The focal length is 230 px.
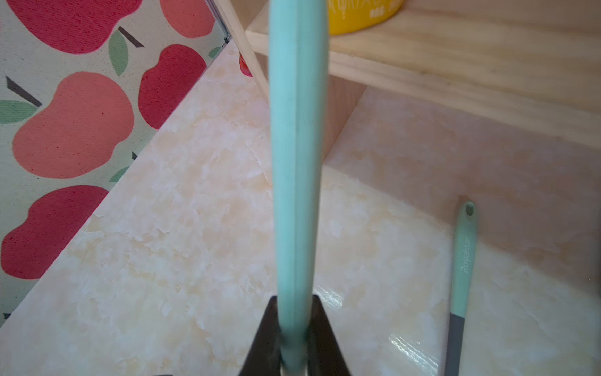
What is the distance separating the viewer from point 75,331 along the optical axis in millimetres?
327

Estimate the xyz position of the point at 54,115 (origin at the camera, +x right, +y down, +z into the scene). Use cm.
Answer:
(-39.7, -10.8, 35.3)

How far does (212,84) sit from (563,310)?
0.555 meters

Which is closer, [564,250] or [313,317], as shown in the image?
[313,317]

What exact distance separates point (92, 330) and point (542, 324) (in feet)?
1.719

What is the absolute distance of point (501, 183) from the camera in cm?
27.4

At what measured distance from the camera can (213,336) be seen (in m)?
0.285

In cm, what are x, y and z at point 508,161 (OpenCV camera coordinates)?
(24.2, -3.0, 28.1)

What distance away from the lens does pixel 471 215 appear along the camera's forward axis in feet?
0.877

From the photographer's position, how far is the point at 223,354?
10.86 inches

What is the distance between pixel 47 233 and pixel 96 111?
22.8 cm

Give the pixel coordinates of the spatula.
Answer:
[296, 155]

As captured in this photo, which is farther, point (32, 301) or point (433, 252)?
point (32, 301)

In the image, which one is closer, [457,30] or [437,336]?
[457,30]

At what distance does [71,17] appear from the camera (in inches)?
12.73

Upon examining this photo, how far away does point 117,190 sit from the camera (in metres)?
0.405

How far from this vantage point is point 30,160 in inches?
13.86

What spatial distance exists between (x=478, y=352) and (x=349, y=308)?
0.118m
